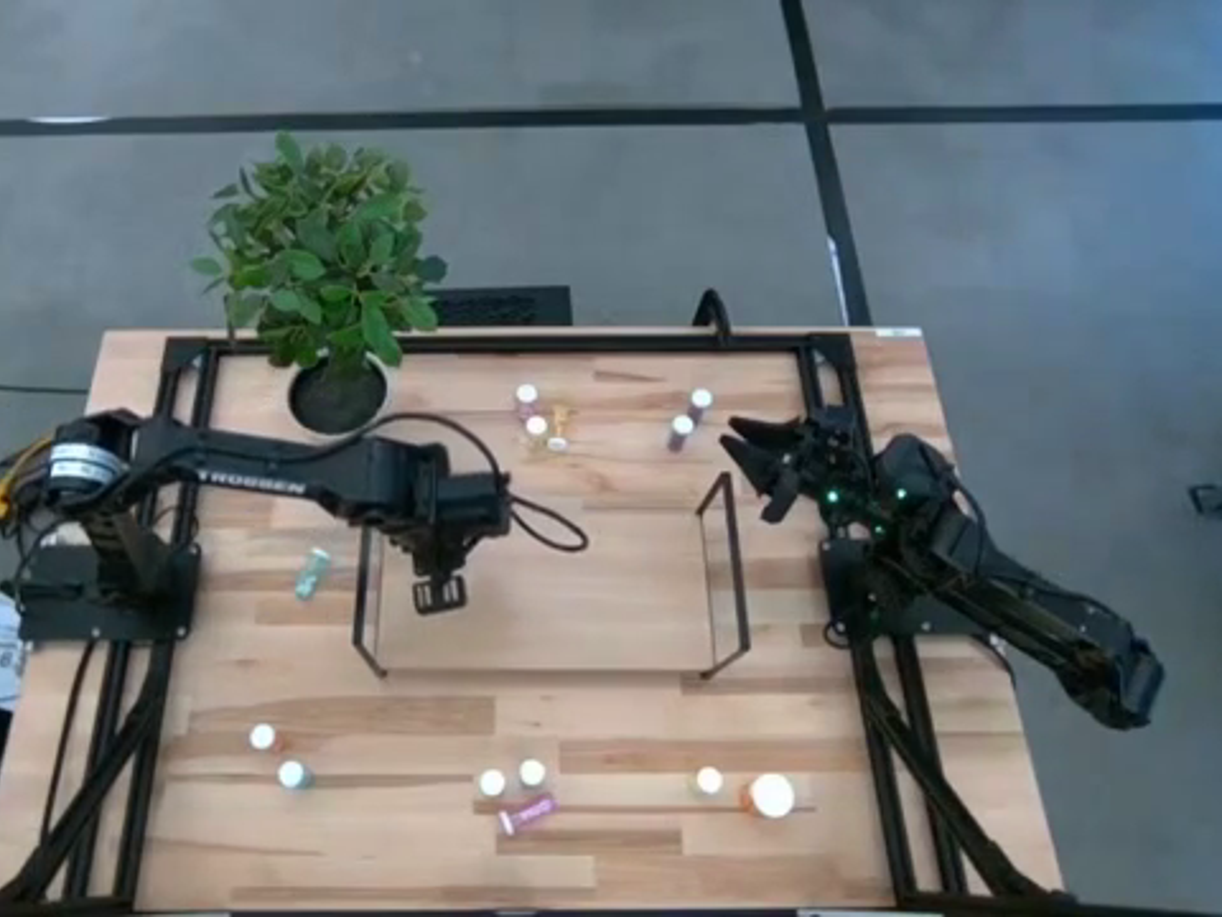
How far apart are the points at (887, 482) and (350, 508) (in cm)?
53.2
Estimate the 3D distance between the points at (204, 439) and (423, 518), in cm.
20.3
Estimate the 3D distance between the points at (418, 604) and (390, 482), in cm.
19.8
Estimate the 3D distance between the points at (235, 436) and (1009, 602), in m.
0.791
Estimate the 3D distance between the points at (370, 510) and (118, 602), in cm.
40.2
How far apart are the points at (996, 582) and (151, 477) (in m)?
0.824
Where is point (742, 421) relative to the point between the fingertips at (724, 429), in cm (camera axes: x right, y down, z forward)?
2.4, -0.9, 1.0
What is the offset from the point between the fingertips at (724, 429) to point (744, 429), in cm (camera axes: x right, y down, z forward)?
2.8, -0.1, 1.4
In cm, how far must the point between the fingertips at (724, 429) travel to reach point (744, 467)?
5.6
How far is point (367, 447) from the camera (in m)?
0.726
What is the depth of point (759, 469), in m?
0.904
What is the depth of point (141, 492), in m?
0.680
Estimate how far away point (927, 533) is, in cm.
85.1
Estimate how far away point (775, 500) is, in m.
0.848
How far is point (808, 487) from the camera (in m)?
0.895
